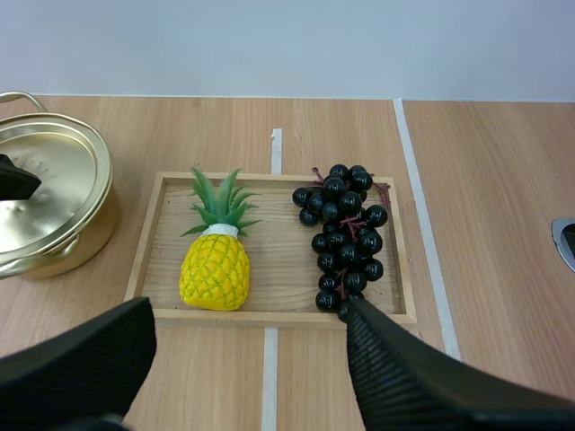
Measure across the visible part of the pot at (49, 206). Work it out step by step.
Real span ≈ 16.1 cm
Edge pixels: (59, 114), (59, 273)
Span in pixels = 273 − 114 = 159 px
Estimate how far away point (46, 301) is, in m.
0.33
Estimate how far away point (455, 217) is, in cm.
38.3
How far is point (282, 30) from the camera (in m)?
0.39
